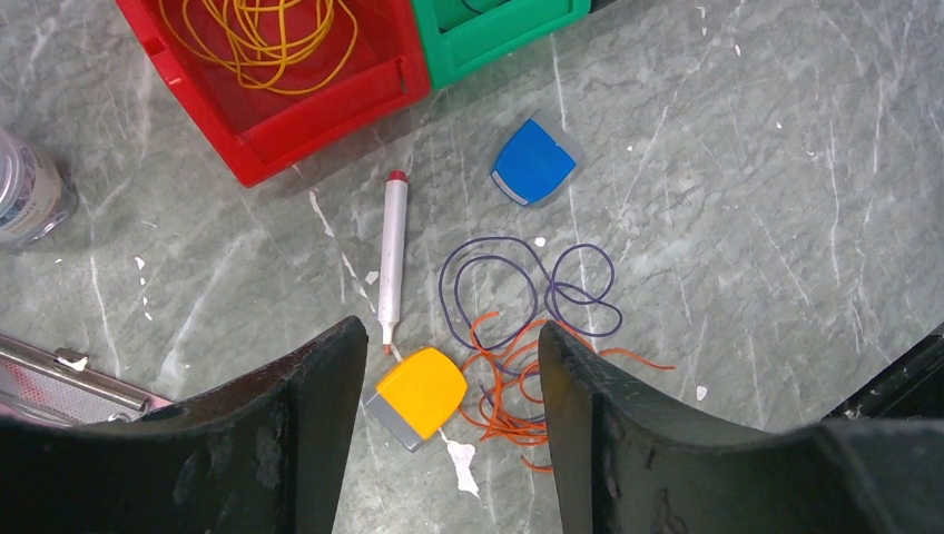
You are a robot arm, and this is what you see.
**Knock the small jar seen at (37,195) into the white marker seen at (394,203): which way does the white marker seen at (394,203) go on camera, right or left?**
Right.

**Of the small jar seen at (37,195) or the white marker seen at (394,203), which one would someone be wrong to call the one on the right in this photo?**
The small jar.

